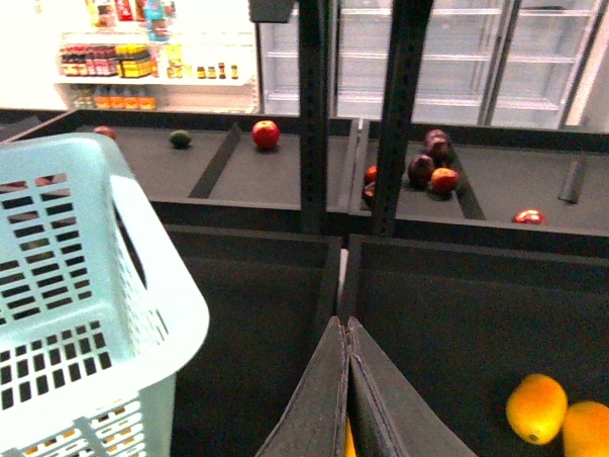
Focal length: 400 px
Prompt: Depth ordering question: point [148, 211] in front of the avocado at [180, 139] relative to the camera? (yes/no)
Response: yes

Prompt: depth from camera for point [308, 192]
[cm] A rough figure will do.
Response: 81 cm

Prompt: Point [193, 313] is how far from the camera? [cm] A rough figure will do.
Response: 21 cm

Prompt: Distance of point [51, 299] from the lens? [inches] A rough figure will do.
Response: 15 in

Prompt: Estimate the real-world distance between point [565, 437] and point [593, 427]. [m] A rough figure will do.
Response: 0.04 m

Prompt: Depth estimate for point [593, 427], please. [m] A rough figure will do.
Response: 0.49 m

